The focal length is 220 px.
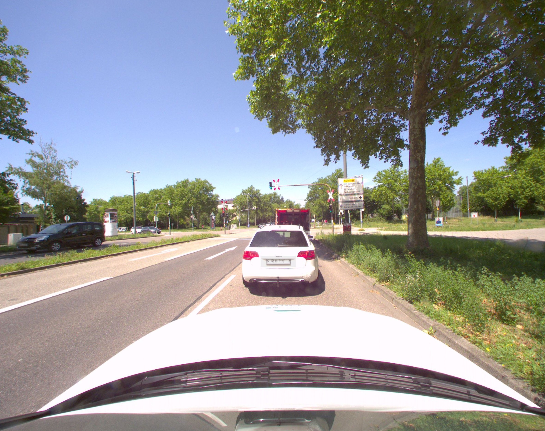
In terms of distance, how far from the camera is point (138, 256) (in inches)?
424

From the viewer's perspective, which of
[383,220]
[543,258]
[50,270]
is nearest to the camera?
[543,258]

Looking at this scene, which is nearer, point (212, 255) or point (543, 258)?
point (543, 258)

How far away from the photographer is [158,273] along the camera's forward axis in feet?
22.4

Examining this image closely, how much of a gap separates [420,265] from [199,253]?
31.1 ft

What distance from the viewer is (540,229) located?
1790cm

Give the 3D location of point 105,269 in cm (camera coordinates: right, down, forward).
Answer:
(-566, 181, 777)

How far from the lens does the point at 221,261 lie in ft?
28.4

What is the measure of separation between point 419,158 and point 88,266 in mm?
12634

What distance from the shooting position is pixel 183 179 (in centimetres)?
7099

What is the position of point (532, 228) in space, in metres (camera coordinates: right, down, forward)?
(23.55, 1.12, 19.26)

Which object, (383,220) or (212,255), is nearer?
(212,255)

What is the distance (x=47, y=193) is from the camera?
1188 inches

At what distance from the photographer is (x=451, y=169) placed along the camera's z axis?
4727 centimetres

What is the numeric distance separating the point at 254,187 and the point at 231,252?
2680 inches

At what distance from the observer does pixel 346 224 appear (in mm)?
57993

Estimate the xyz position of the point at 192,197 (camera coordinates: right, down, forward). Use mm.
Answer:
(-23714, -5225, 67361)

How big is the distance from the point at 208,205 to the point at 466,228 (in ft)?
208

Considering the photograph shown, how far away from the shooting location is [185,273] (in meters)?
6.83

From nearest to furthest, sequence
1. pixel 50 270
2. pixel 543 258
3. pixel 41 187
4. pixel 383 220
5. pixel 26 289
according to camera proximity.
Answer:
pixel 26 289
pixel 543 258
pixel 50 270
pixel 41 187
pixel 383 220

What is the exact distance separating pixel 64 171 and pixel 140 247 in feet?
96.3

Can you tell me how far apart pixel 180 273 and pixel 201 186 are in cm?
6674

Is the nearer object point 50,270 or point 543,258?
point 543,258
